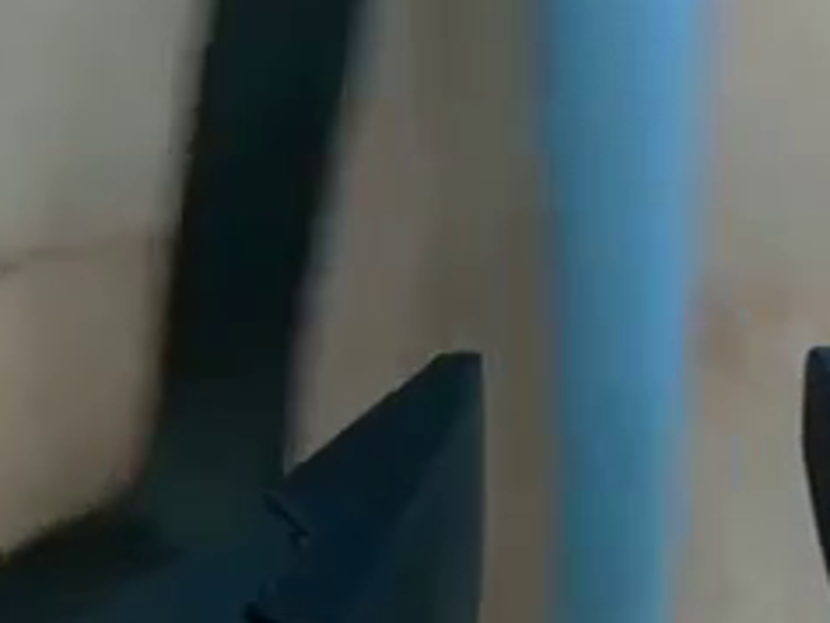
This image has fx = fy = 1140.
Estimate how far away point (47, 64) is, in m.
0.14
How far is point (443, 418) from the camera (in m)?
0.09
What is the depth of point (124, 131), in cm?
14.0
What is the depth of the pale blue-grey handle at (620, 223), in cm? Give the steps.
Physical size ≈ 1.7 cm
Edges: (551, 223), (691, 223)
Size in the image = 691 - 551 = 140 px
Distance = focal length * physical size / size in the image = 1140 * 1.7 / 140 = 13.8 cm
